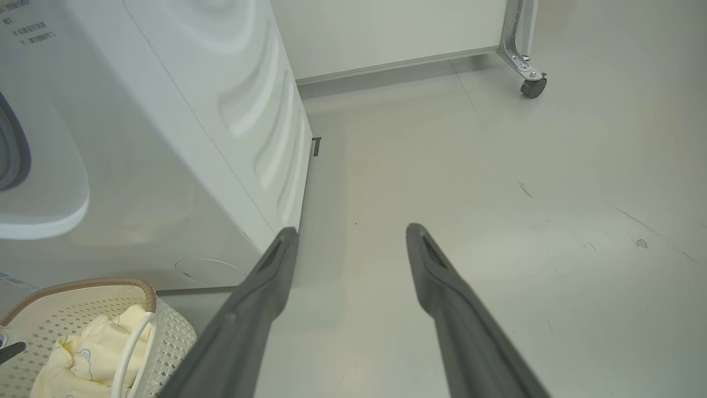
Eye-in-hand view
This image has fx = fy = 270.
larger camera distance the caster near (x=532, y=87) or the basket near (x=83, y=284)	The caster
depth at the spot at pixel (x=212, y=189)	0.285 m
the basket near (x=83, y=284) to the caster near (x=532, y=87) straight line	0.973 m
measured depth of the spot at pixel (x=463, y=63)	0.851 m
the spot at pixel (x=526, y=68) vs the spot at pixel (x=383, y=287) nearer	The spot at pixel (x=383, y=287)
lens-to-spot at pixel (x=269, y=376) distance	0.390 m
